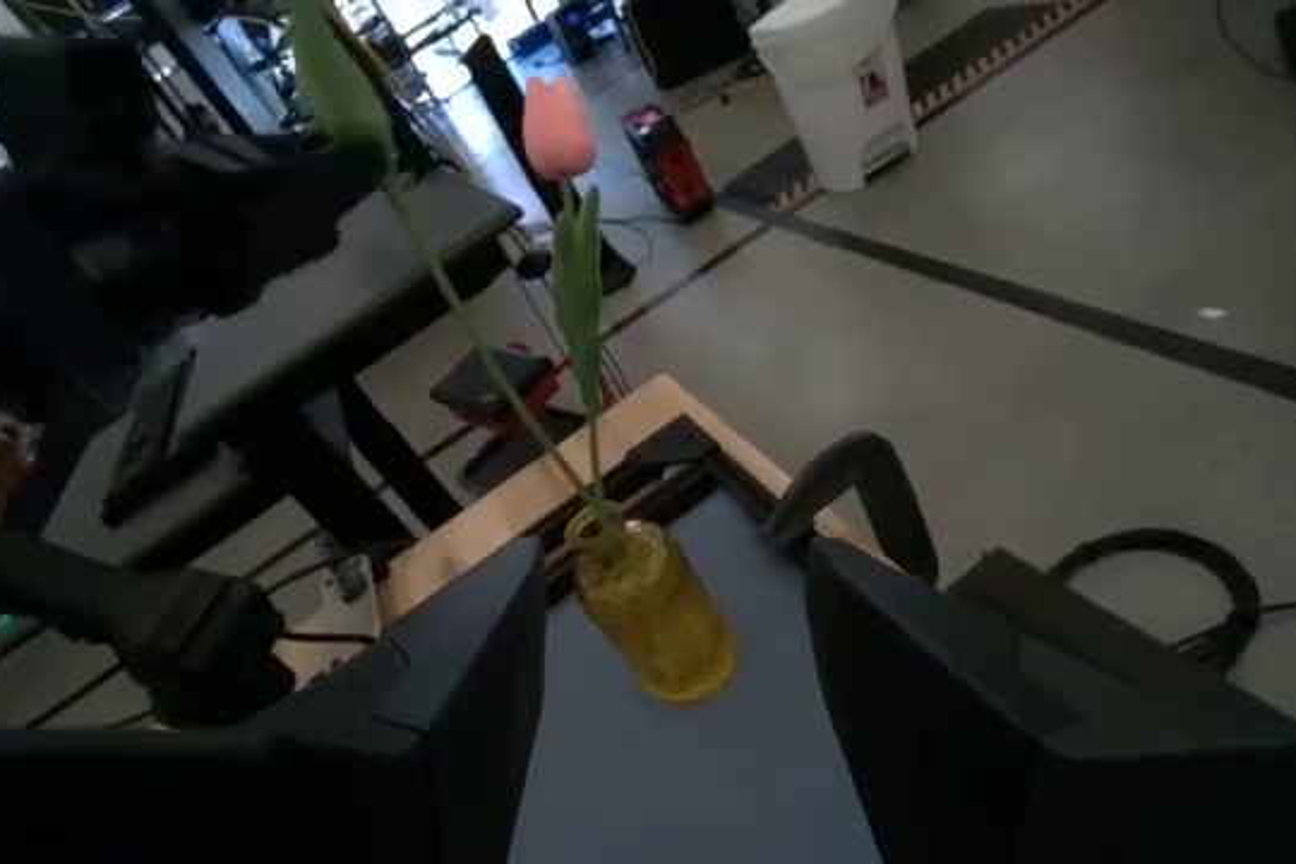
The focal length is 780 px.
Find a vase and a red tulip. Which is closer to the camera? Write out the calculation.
Vase: pixel (654, 610), depth ~ 41.9 cm
Red tulip: pixel (558, 128), depth ~ 35.1 cm
Depths: 35.1 < 41.9
Answer: red tulip
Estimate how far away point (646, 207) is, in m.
3.42
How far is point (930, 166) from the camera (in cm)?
253.5
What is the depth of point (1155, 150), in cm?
205.2
